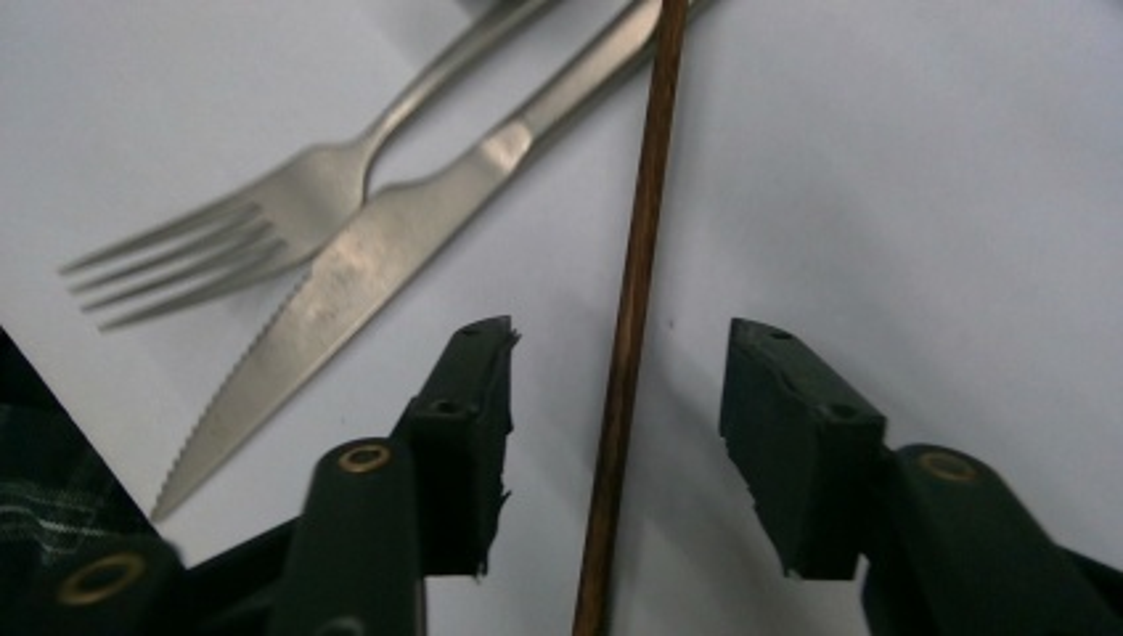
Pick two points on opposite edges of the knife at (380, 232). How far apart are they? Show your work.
Actual span ~ 2.0 cm
Edge pixels: (360, 211), (417, 271)
Span in pixels = sqrt((417 - 360)**2 + (271 - 211)**2) = 83 px
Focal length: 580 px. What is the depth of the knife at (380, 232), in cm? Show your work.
Distance from the camera = focal length * actual span / span in pixels = 580 * 2.0 / 83 = 14.0 cm
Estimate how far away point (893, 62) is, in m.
0.124
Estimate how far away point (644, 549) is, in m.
0.121
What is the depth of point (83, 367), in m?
0.142
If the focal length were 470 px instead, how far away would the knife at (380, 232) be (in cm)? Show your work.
Distance from the camera = focal length * actual span / span in pixels = 470 * 2.0 / 83 = 11.3 cm
